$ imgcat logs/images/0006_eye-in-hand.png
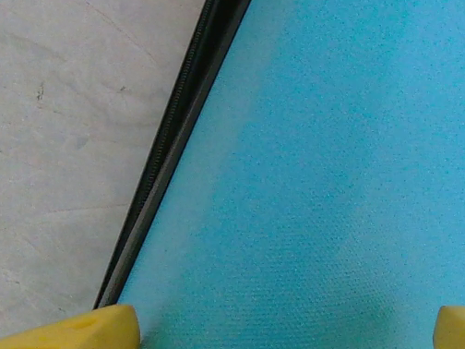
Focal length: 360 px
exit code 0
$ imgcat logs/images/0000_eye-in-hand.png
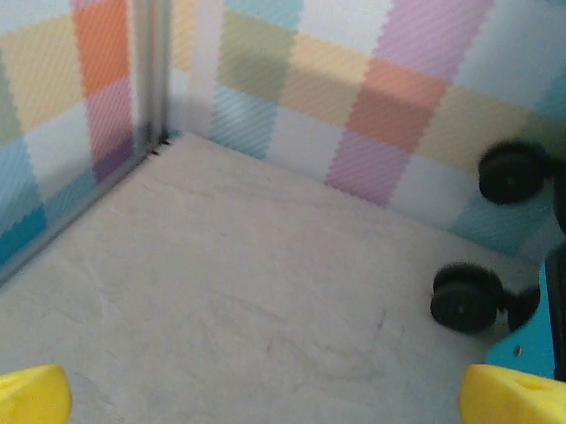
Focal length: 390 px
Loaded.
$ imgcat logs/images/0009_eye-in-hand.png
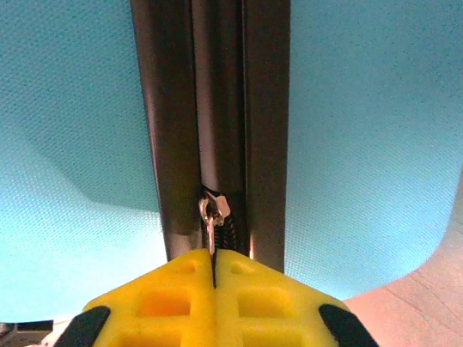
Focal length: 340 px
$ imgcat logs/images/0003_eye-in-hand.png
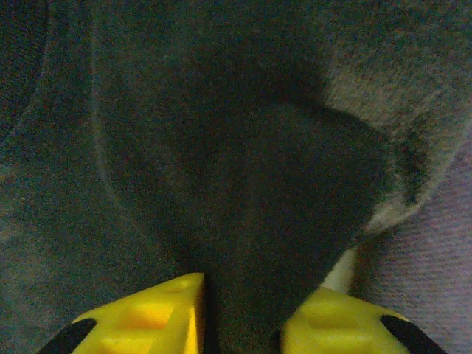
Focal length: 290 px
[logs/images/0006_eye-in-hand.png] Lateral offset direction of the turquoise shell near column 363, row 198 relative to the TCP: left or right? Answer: Going by the photo, right.
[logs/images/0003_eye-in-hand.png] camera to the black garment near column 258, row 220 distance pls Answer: About 7.1 centimeters.
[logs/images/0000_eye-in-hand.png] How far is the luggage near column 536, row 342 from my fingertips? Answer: Approximately 27.8 centimeters.
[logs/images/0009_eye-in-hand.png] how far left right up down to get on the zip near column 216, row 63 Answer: Correction is 0.1 centimeters to the right and 5.3 centimeters up.
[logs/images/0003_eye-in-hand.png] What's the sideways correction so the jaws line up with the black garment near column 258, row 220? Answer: Around 0.5 centimeters to the right.
